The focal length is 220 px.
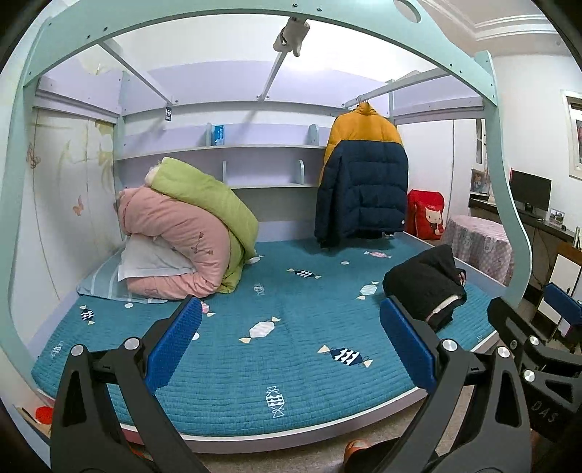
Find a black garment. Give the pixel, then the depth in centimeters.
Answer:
(425, 287), 64.2 centimeters

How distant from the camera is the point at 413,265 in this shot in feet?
2.38

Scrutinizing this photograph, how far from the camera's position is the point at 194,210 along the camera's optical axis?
82.7 cm

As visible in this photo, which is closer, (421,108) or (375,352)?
(375,352)

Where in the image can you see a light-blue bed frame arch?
[252, 7]

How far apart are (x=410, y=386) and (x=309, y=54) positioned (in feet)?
5.83

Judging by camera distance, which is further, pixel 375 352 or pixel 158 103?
pixel 158 103

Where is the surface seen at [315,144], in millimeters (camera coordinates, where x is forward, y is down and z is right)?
(1272, -545, 145)

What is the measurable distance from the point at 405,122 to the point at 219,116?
1.24m

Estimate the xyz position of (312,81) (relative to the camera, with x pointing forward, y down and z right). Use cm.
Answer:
(119.9, -99.1, 13.4)

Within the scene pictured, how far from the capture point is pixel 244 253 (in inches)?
41.66

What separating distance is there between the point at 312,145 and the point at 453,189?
1.61 metres

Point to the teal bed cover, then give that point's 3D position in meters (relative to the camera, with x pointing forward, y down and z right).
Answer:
[291,349], at (0.614, 0.346, -0.002)

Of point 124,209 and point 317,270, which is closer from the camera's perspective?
point 124,209

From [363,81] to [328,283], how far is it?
1.39 metres

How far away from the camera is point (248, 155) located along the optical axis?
4.118 feet

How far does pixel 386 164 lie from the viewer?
1146mm

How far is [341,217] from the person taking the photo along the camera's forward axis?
116.7 cm

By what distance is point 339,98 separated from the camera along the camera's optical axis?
4.165 feet

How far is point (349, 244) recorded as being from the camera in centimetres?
146.9
